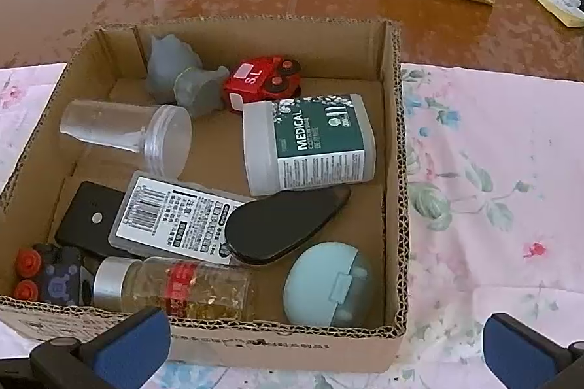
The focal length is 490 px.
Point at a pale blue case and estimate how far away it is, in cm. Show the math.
Location: (334, 283)
Endpoints: (286, 281), (366, 288)
Size in the image = sqrt((366 - 286)^2 + (288 - 281)^2) = 80 px
Real size: about 4.7 cm
Distance = focal length * real size / size in the image = 490 * 4.7 / 80 = 28.8 cm
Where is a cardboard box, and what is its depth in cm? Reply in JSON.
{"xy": [400, 170], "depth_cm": 27.0}
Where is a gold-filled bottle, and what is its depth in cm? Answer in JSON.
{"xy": [177, 283], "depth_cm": 25.1}
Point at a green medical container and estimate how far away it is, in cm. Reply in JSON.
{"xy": [308, 146], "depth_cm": 29.8}
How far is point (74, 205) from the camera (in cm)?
31.2
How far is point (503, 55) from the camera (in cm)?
44.4
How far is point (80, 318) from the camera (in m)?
0.219
